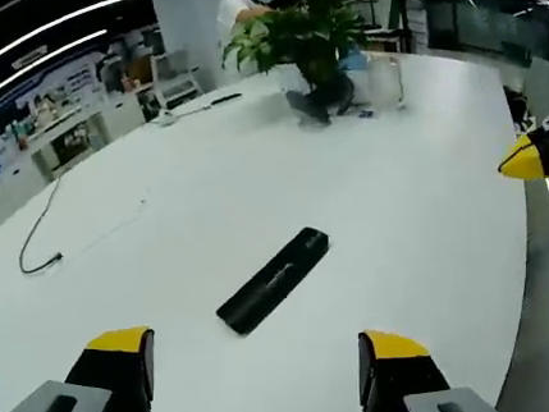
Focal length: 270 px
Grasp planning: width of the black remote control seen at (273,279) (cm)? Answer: Close to 3.9cm.
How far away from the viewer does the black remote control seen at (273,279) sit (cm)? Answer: The depth is 27.6cm.
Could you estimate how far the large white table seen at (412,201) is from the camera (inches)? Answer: 13.1in or so.
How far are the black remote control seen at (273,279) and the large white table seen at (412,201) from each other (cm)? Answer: Looks like 22.1cm.
